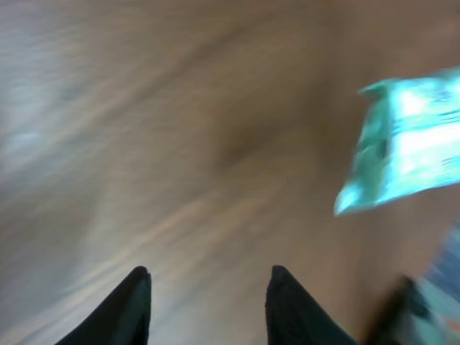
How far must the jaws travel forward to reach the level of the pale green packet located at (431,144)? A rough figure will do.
About 0.10 metres.
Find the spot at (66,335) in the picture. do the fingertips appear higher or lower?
Higher.
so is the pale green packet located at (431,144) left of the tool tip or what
No.
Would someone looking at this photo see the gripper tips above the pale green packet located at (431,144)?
No.
